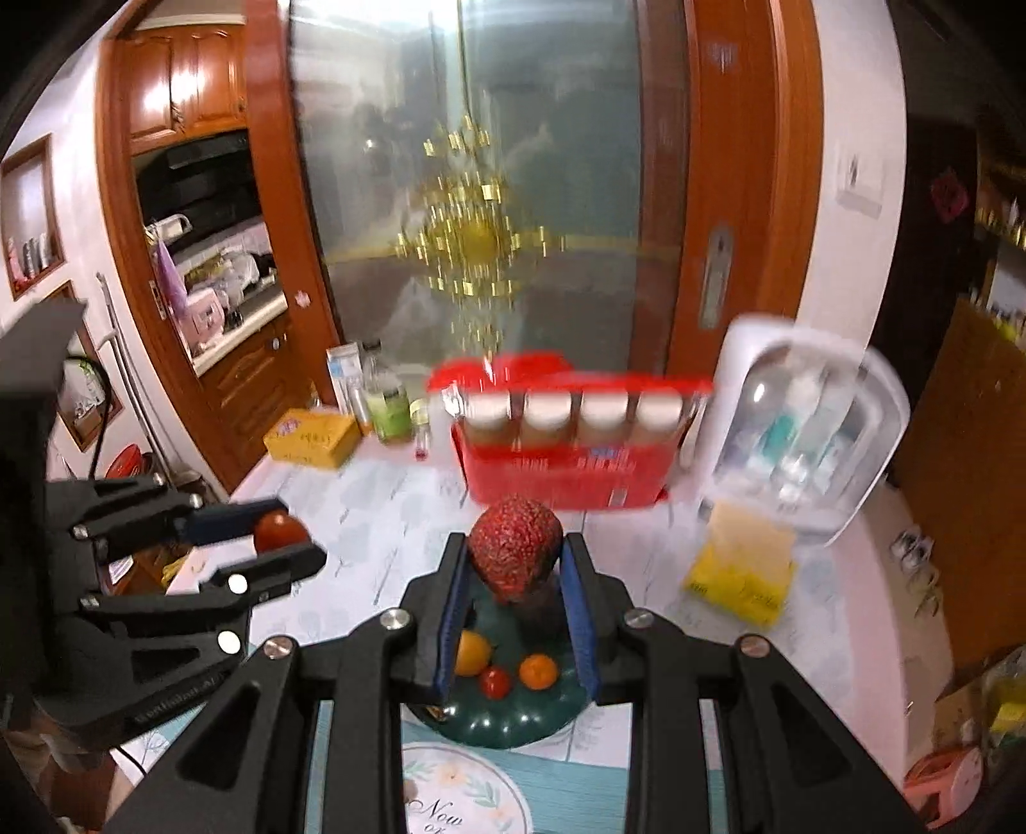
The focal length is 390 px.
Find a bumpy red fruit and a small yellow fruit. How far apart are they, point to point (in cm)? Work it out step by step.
Bumpy red fruit: pixel (514, 539), depth ≈ 10.0 cm
Small yellow fruit: pixel (475, 650), depth ≈ 36.4 cm
Gap across the image ≈ 19.5 cm
Depth gap = 36.4 - 10.0 = 26.4 cm
Total distance = √(gap across the image² + depth gap²) = √(19.5² + 26.4²) = 32.8 cm
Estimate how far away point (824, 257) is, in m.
0.372
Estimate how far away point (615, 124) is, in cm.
38.7
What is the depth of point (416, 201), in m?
0.505
